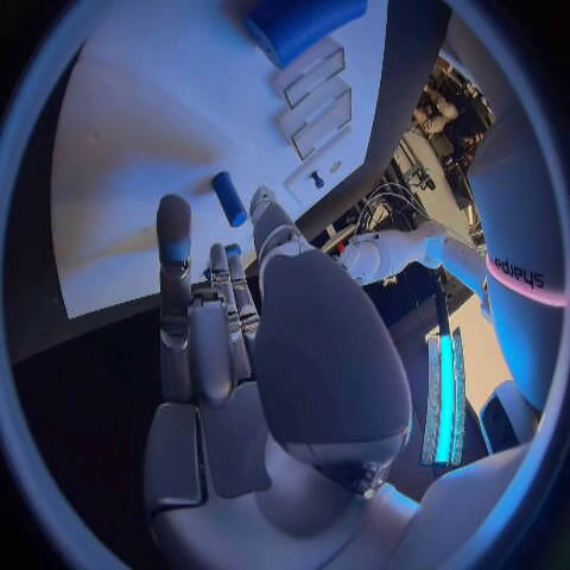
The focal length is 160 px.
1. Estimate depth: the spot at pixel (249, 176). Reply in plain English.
The spot at pixel (249, 176) appears at a camera distance of 15.7cm.
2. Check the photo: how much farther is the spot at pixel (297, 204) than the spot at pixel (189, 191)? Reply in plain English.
The depth of the spot at pixel (297, 204) exceeds that of the spot at pixel (189, 191) by 17.3cm.
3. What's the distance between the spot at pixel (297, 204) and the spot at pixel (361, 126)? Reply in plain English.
From the spot at pixel (297, 204) to the spot at pixel (361, 126) it is 16.0cm.
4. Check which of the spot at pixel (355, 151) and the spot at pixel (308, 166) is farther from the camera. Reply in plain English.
When the spot at pixel (355, 151) and the spot at pixel (308, 166) are compared by camera distance, the farther is the spot at pixel (355, 151).
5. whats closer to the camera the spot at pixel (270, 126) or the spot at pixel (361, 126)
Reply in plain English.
Out of the spot at pixel (270, 126) and the spot at pixel (361, 126), closest to the camera is the spot at pixel (270, 126).
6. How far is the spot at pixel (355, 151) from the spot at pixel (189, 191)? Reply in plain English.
The spot at pixel (355, 151) and the spot at pixel (189, 191) are 27.1cm apart.
